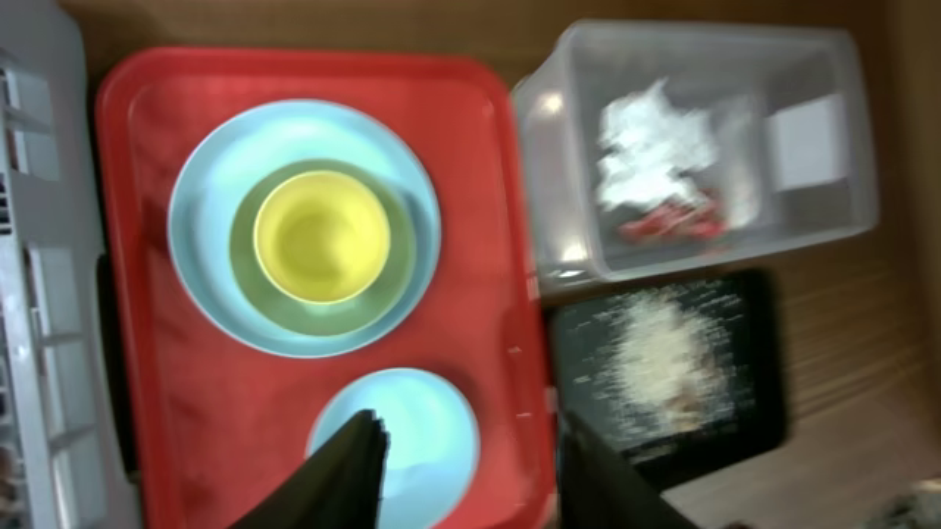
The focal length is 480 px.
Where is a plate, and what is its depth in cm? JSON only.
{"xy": [208, 177], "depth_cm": 32.5}
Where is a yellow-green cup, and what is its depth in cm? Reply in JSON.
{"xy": [321, 237], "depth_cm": 30.9}
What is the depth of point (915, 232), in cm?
62.0
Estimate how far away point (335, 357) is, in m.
0.360
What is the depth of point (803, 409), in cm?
53.5
